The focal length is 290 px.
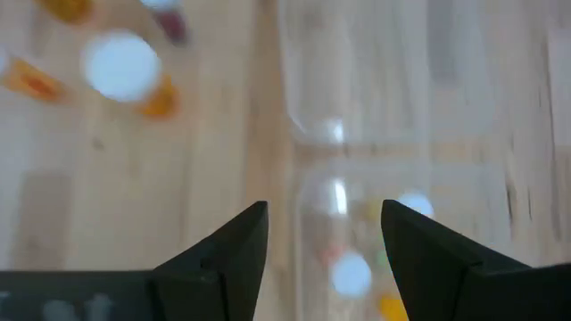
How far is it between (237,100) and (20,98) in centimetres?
18.4

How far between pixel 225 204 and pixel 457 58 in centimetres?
26.8

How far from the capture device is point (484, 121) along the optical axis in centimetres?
28.5

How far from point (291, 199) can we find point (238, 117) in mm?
87

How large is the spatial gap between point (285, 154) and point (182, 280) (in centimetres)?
21.4

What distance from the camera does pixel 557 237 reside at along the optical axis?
0.277 metres

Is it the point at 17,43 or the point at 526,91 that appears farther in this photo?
the point at 526,91

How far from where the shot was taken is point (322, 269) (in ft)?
0.831

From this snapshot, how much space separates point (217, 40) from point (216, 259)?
0.248 metres

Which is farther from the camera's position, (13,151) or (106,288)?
(13,151)

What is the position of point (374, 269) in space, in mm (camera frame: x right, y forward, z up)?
(77, 257, -95)

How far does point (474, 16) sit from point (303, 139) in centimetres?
22.3

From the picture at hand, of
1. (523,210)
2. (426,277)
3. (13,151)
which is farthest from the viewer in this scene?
(523,210)

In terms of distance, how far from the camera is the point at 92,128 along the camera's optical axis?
0.249 meters

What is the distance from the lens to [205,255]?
0.222 feet

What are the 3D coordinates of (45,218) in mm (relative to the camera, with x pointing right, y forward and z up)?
(-199, 236, -47)

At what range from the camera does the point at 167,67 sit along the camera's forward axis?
262 mm

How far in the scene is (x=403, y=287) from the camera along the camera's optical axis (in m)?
0.086

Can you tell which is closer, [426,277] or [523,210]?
[426,277]

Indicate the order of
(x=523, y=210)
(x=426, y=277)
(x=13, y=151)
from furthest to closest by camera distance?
(x=523, y=210) → (x=13, y=151) → (x=426, y=277)

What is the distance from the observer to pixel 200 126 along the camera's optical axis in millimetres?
258

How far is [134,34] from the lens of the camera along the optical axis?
262 mm

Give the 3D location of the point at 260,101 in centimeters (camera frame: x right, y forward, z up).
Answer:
(-2.4, 26.6, 5.6)
